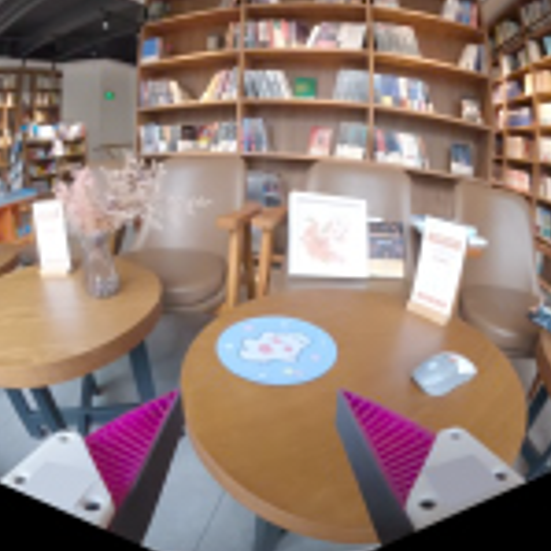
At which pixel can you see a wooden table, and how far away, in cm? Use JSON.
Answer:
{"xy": [201, 416], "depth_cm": 38.9}

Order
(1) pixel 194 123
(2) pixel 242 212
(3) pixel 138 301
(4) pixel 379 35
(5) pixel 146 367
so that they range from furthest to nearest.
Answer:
(1) pixel 194 123 → (4) pixel 379 35 → (2) pixel 242 212 → (5) pixel 146 367 → (3) pixel 138 301

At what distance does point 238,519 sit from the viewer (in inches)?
25.35

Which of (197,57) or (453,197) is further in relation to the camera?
(453,197)

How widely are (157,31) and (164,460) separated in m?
2.83

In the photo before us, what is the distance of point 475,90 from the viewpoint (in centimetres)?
174.5

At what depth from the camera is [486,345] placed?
1.820 ft

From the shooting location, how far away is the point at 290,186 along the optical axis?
2.37m

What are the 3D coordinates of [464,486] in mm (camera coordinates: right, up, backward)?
(56, -61, -66)

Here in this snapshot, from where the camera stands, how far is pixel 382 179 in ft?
4.07

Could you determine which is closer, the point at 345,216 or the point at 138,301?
the point at 138,301

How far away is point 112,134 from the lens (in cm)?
525.7

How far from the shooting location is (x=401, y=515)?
62 mm

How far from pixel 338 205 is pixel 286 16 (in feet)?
5.42

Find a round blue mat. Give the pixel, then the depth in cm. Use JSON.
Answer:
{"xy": [279, 349], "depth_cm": 54.6}

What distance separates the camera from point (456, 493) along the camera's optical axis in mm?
63

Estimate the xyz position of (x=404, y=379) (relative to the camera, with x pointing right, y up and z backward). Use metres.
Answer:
(0.210, -0.167, -0.475)

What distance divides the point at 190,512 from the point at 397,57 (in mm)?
2436

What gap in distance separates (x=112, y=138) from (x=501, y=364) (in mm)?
6596
